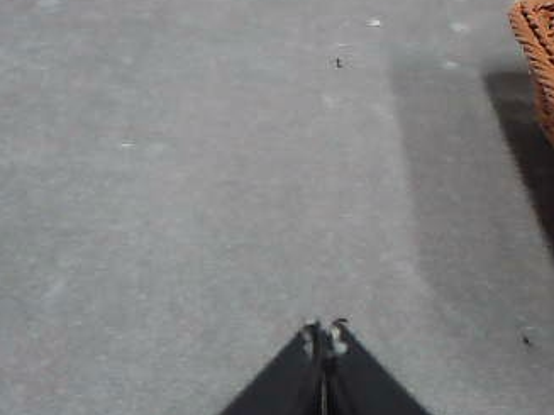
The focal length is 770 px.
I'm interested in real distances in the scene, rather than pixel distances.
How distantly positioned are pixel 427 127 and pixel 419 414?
0.346 metres

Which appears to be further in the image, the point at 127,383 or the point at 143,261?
the point at 143,261

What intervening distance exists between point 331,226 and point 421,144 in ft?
0.311

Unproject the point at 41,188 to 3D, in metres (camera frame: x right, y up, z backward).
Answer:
(-0.107, 0.009, -0.359)

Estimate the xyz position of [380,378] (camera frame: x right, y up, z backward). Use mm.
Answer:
(14, -24, -107)

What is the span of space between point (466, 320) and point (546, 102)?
0.437 ft

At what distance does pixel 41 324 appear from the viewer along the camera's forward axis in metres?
0.290

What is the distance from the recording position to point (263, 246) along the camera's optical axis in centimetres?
33.4

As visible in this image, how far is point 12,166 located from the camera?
14.71 inches

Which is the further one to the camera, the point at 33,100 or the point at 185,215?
the point at 33,100

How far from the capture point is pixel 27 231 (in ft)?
1.095

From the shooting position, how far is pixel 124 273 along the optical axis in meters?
0.314

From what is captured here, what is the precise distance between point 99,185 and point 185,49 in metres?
0.160

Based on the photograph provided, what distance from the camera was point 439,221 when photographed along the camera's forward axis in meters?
0.356

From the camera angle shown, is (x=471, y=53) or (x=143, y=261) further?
(x=471, y=53)

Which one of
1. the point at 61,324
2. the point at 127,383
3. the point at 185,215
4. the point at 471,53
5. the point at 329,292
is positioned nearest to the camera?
the point at 127,383

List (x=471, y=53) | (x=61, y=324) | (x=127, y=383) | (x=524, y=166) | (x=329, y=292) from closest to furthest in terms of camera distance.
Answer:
(x=127, y=383)
(x=61, y=324)
(x=329, y=292)
(x=524, y=166)
(x=471, y=53)

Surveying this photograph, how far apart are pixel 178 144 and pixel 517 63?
0.248m

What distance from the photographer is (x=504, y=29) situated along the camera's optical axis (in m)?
0.558

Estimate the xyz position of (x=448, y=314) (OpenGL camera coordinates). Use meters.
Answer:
(0.068, -0.043, -0.305)

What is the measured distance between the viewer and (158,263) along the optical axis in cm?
32.1

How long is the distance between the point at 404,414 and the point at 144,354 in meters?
0.196

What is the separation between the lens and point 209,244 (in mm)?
333
